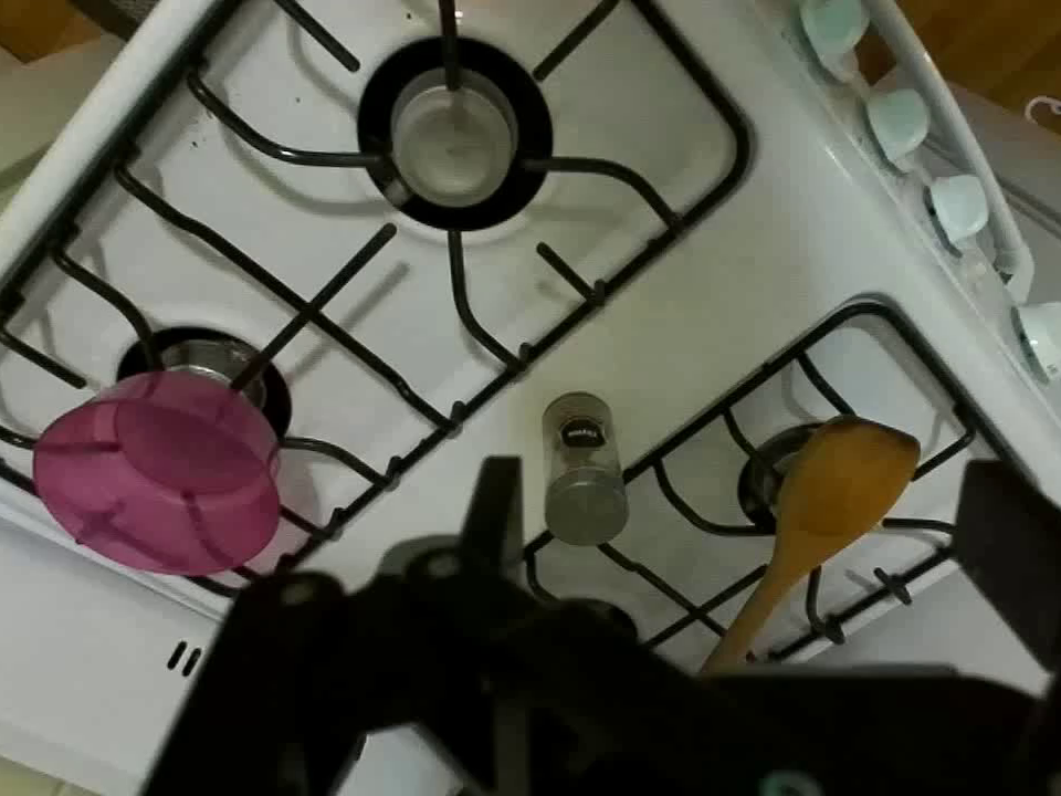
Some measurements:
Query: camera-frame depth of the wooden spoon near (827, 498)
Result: That's 48.7 cm.
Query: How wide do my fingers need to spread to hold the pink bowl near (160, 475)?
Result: It measures about 12.0 cm.
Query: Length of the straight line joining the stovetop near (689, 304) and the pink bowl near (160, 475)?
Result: My estimate is 30.1 cm.
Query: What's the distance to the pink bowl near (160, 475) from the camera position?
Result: It's about 43.3 cm away.
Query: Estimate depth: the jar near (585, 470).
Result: 41.9 cm from the camera.
